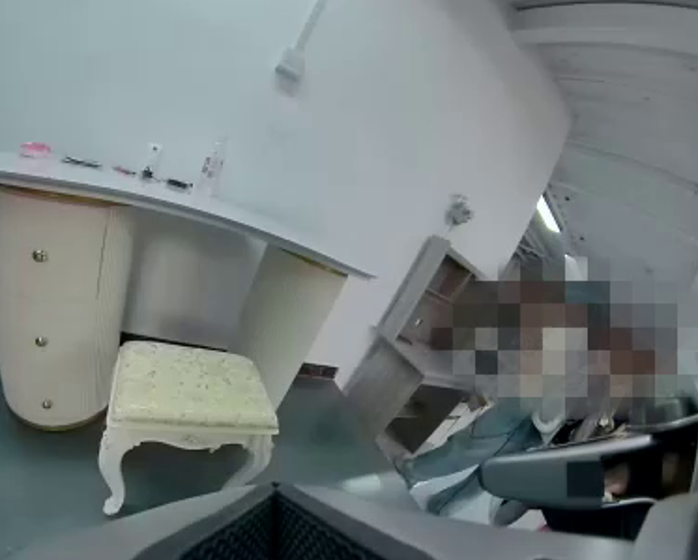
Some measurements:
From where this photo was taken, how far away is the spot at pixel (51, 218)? approximately 36.5 centimetres
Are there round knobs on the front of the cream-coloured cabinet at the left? Yes, there are.
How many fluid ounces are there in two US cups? 16 fluid ounces
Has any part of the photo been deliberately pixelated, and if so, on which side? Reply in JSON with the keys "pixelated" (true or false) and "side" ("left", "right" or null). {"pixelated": true, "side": "right"}
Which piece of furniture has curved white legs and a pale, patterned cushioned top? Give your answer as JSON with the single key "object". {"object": "stool"}
